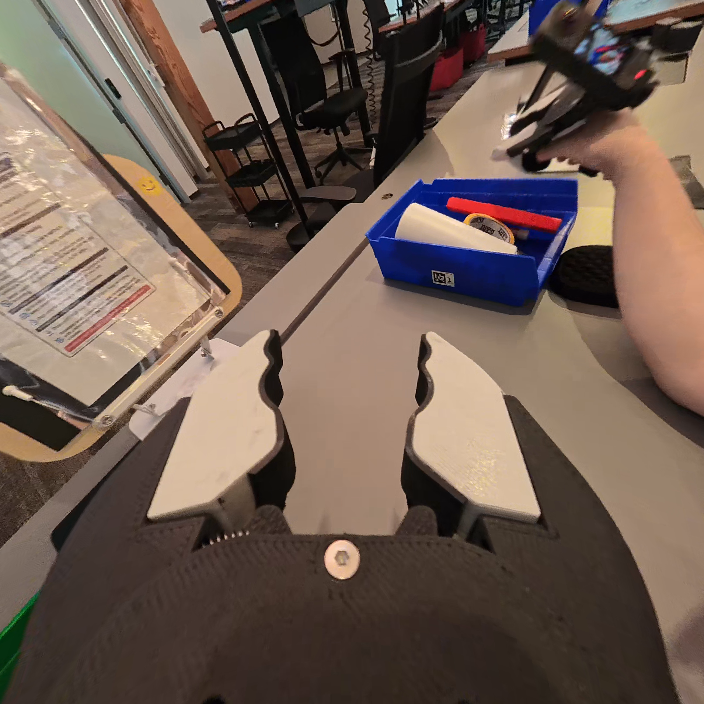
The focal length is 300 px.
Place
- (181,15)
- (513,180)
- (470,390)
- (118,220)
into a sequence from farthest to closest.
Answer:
1. (181,15)
2. (513,180)
3. (118,220)
4. (470,390)

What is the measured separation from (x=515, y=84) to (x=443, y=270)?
1.291 metres

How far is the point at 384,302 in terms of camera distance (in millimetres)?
567

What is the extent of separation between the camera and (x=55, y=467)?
4.987 feet

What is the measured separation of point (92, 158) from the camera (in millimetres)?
346

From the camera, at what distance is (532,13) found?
50.91 inches

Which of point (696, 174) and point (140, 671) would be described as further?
point (696, 174)

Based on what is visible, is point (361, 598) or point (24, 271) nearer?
point (361, 598)

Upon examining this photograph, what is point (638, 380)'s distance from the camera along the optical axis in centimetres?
36.1

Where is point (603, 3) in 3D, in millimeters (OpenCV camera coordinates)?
(1005, -1391, 1190)

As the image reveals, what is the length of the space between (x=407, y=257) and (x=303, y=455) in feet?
1.215

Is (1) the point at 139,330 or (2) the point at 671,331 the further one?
(1) the point at 139,330

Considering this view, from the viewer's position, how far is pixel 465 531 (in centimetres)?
6.4

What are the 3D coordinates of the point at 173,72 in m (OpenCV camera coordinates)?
(-1.305, -2.037, 2.165)

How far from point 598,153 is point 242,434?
18.82 inches

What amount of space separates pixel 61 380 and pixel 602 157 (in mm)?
670

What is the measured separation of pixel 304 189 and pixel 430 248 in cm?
295.9

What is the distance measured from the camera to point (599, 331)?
0.414m

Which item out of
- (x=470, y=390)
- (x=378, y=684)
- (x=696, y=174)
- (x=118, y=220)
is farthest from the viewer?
(x=696, y=174)

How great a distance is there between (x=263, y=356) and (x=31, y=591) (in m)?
0.584

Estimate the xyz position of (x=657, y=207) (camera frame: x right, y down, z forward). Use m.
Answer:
(0.319, -0.151, 0.312)

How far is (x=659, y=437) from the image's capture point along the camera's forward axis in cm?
31.9

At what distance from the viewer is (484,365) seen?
0.428 meters
